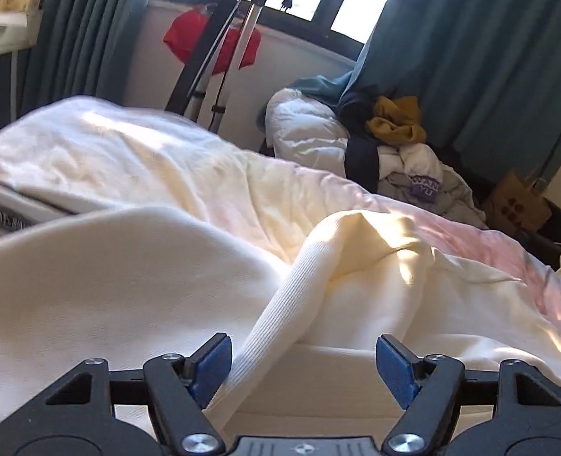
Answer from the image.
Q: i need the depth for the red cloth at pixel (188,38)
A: 116.1 centimeters.
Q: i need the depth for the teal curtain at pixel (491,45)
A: 134.1 centimeters.
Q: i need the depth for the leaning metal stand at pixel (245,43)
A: 113.6 centimeters.
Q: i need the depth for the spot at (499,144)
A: 161.4 centimeters.
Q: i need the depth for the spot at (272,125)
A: 114.1 centimeters.
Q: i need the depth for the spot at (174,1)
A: 129.4 centimeters.
